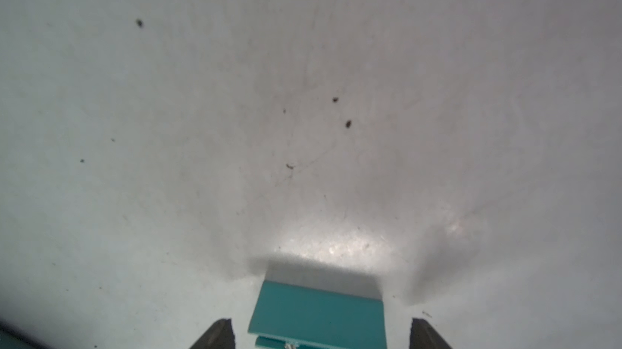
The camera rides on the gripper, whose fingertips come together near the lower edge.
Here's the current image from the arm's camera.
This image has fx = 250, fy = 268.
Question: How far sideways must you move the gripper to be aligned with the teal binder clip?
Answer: left: 0.004m

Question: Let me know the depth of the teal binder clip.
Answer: 0.095m

